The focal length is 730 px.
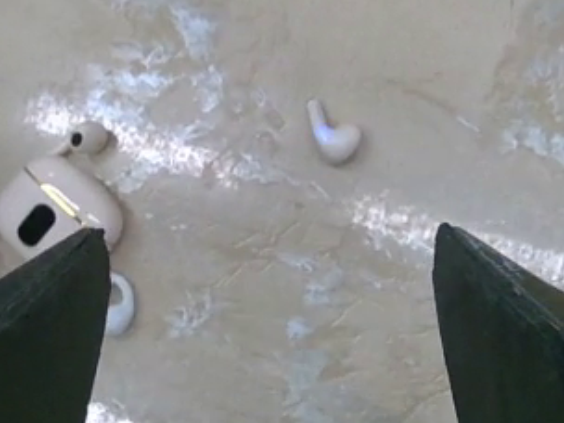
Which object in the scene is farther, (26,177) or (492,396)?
(26,177)

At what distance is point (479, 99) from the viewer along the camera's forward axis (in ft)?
1.013

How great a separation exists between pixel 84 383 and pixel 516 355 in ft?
0.247

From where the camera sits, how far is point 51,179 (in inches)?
12.11

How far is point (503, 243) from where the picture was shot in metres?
0.298

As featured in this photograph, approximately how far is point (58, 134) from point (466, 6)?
194mm

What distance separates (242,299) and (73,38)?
0.489ft

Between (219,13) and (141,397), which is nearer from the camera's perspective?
(141,397)

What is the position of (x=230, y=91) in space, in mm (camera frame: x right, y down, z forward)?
(-23, -54, 326)

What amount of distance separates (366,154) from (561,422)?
23.3cm

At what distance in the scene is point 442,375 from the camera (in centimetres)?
29.3

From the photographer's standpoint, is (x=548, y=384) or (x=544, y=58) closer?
(x=548, y=384)

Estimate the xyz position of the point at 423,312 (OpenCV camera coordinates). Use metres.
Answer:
(0.057, 0.040, 0.298)

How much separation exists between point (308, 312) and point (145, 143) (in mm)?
105

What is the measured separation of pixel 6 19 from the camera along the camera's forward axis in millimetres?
350

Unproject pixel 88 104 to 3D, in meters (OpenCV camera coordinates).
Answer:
(-0.090, -0.050, 0.336)

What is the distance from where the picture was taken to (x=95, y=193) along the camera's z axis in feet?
1.008

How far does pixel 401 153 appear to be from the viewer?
310 mm

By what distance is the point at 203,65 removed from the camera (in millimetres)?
330

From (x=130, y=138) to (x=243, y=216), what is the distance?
2.54 inches

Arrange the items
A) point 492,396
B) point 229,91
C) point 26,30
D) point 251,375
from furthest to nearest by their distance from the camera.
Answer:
point 26,30 > point 229,91 > point 251,375 > point 492,396

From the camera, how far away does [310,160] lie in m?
0.315

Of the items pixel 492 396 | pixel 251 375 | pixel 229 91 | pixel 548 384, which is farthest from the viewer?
pixel 229 91
